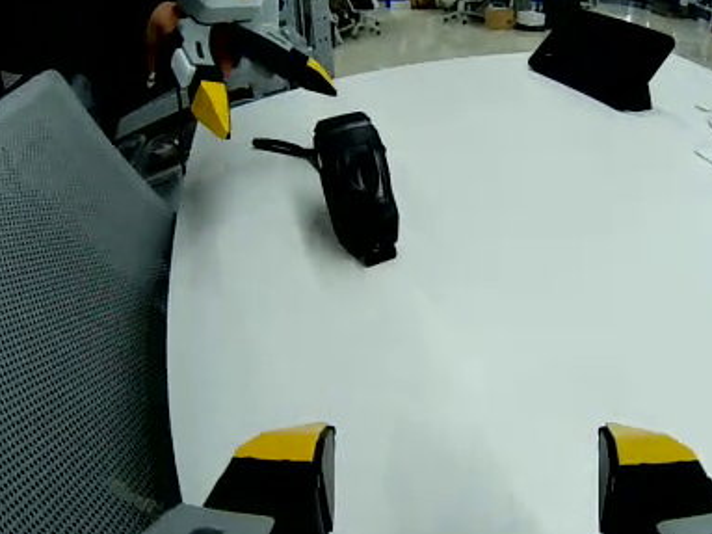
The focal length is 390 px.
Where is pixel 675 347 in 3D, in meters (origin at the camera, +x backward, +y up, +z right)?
(-0.178, -0.054, 0.190)

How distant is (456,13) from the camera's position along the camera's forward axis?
4.33m

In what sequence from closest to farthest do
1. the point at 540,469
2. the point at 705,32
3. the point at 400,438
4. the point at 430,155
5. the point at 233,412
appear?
the point at 540,469 → the point at 400,438 → the point at 233,412 → the point at 430,155 → the point at 705,32

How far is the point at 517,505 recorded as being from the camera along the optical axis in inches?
5.76

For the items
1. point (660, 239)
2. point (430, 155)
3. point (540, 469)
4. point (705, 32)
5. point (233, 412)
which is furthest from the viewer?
point (705, 32)

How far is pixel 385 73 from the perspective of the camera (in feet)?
1.98

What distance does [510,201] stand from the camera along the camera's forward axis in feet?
1.00

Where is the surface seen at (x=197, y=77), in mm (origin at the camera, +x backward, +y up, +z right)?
(-263, 139, -130)

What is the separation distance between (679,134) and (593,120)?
0.13 meters

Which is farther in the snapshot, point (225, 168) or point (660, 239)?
point (225, 168)

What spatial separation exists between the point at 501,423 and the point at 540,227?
0.16 m

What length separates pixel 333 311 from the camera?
25.2 cm

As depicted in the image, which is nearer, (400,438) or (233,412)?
(400,438)

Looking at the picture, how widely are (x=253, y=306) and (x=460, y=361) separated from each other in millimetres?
142

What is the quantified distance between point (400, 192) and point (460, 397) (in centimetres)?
19.6

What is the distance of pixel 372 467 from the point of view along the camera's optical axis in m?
0.17

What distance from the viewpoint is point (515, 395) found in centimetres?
18.7

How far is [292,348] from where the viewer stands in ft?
0.77

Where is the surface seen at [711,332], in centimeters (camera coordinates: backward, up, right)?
(-17.6, -4.8, 22.5)

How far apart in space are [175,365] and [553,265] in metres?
0.27

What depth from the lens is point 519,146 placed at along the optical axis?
1.220ft

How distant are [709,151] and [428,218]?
386 millimetres

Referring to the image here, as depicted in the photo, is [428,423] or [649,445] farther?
[428,423]
